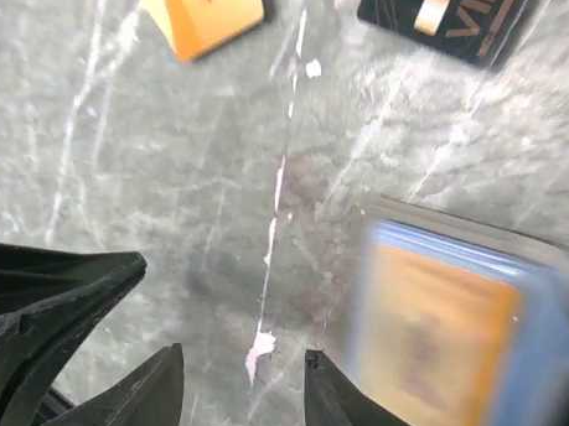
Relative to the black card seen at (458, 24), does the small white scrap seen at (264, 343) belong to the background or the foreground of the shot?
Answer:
the background
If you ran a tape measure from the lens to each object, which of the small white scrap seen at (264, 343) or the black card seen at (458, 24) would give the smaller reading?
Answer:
the black card
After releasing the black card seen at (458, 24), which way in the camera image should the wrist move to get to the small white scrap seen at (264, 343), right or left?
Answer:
left
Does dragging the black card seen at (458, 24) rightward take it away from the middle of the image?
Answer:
yes
